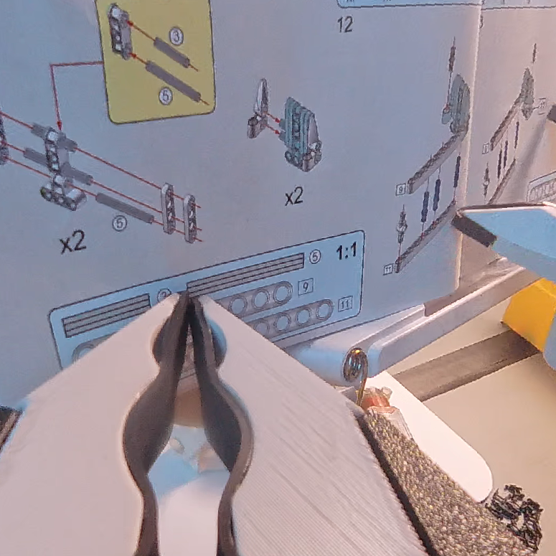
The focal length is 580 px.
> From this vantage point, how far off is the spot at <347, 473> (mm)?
84 mm.
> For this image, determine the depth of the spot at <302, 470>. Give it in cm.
8.3 cm.
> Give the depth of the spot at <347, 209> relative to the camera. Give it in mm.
185 mm.
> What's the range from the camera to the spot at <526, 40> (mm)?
251 mm.
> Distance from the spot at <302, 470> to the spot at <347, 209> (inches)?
4.5 in.
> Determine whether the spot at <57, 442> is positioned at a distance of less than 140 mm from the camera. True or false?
True.
